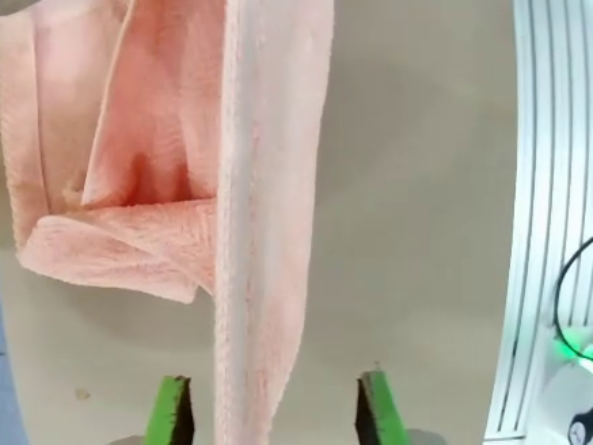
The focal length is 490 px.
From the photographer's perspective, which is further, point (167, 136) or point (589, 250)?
point (589, 250)

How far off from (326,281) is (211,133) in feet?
0.64

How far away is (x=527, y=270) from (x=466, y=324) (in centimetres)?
19.9

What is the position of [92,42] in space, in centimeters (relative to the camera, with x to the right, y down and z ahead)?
(-21.8, -20.0, 48.2)

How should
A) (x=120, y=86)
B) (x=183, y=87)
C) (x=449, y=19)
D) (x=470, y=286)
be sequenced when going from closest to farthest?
(x=120, y=86) → (x=183, y=87) → (x=449, y=19) → (x=470, y=286)

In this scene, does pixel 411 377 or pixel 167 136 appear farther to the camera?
pixel 411 377

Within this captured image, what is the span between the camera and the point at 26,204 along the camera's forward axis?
19.79 inches

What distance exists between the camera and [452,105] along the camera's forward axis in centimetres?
48.5

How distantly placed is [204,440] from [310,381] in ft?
0.49

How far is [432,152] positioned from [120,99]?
1.008 ft

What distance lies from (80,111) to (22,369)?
32.8cm

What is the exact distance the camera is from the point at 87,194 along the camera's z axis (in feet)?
1.37

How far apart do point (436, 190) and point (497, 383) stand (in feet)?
1.18

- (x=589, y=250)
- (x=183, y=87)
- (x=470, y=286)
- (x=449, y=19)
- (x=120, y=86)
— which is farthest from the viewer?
(x=589, y=250)

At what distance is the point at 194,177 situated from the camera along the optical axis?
454 mm

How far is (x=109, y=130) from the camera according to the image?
40.6 centimetres

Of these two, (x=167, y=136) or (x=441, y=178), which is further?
(x=441, y=178)

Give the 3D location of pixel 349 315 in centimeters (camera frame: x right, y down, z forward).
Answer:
(5.7, 9.9, 51.7)

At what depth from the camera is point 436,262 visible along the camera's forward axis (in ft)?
1.67

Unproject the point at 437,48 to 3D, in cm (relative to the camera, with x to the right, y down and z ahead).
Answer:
(14.6, -18.2, 47.8)

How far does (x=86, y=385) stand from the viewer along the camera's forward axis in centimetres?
53.5

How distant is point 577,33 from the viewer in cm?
60.0

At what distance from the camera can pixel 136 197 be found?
451 mm
